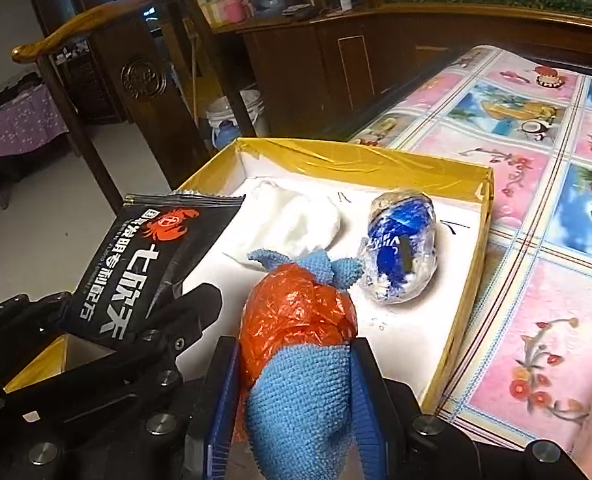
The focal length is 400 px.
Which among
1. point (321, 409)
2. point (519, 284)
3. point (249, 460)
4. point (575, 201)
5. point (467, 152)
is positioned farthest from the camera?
point (467, 152)

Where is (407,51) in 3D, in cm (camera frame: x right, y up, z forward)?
(41.7, 69.9, 133.0)

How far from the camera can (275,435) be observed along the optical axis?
9.6 centimetres

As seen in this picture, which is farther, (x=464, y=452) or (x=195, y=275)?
(x=195, y=275)

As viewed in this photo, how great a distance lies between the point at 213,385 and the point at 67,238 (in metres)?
2.324

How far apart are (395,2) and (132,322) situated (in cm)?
150.0

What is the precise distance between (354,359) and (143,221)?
0.127 meters

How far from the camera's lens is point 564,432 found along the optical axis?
15.2cm

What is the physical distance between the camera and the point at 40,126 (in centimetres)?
282.0

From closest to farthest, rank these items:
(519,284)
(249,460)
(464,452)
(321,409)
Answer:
(464,452) < (321,409) < (249,460) < (519,284)

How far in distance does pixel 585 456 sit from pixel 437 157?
0.726ft

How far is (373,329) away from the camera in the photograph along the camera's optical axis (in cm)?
22.9

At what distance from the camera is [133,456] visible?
0.065 metres

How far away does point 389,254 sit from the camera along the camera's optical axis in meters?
0.236

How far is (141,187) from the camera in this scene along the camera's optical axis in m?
2.251

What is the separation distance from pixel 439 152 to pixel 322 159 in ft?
0.404

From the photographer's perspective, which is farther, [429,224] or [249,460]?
[429,224]

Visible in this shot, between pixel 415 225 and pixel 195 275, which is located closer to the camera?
pixel 415 225

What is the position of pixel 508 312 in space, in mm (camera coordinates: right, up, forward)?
(131, -44, 218)

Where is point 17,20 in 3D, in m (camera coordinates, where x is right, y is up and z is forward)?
(-3.196, 2.551, 3.262)

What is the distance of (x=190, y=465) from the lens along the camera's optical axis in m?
0.067

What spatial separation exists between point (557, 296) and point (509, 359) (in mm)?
61

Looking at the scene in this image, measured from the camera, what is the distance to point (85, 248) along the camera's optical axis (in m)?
1.885
